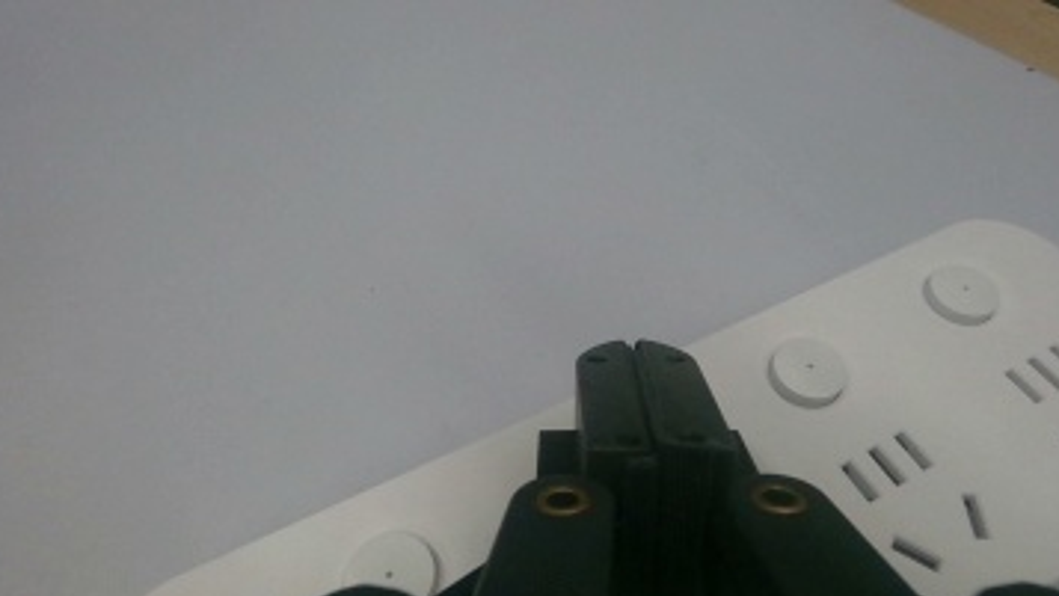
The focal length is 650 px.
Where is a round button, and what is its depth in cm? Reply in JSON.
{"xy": [811, 369], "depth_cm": 12.6}
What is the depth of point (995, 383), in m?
0.126
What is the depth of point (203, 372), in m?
0.165
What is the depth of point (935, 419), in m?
0.122
